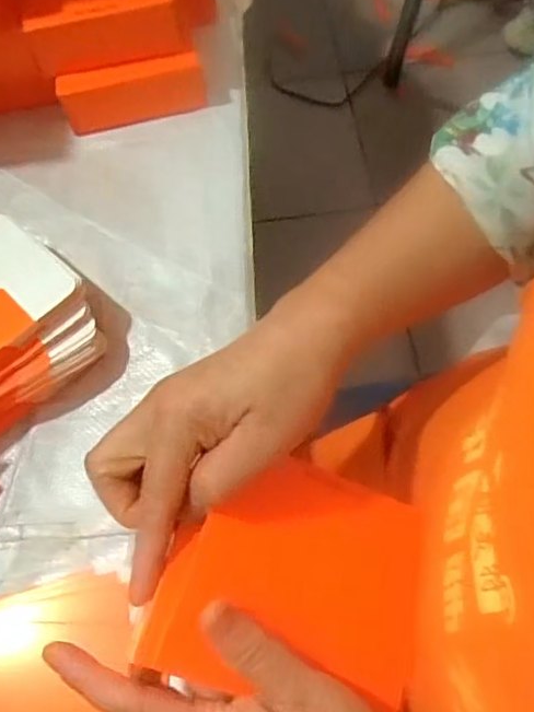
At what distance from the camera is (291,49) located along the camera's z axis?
1.486m

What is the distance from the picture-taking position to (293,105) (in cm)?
137.2

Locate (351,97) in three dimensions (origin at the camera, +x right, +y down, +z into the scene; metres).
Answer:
(0.185, -0.574, 1.415)

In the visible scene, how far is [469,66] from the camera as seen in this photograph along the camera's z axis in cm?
146.3

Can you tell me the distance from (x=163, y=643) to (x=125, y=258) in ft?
1.004

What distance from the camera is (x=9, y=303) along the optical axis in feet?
1.406

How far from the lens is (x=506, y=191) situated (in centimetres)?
34.3

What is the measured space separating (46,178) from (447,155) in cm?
35.5

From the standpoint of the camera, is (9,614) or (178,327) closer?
(9,614)

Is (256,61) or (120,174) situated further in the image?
(256,61)

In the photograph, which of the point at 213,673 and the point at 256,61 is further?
the point at 256,61

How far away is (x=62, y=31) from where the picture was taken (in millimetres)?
502

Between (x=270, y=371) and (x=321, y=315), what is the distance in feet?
0.129

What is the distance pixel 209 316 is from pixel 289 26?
1.246m

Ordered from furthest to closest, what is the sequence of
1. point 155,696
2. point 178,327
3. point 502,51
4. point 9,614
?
1. point 502,51
2. point 178,327
3. point 9,614
4. point 155,696

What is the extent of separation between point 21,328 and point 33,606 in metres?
0.175

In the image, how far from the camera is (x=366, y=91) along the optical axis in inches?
55.38

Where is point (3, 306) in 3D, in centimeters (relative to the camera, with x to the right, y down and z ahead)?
(-17.9, -3.4, 42.9)

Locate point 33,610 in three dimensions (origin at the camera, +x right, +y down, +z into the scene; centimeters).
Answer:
(-14.5, 15.6, 40.2)

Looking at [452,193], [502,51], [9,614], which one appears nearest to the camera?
[452,193]

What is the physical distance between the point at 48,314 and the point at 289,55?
127.2cm

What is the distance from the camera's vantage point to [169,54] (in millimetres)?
542

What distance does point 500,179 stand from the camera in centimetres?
34.3
